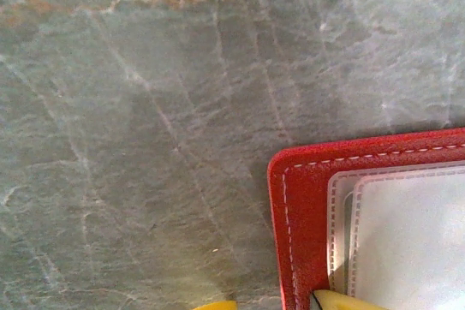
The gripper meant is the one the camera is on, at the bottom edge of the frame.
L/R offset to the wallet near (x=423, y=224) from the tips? The arm's lateral step to align the jaws with the wallet near (x=423, y=224) is 3.6 centimeters to the right.
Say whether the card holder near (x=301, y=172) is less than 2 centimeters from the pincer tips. No
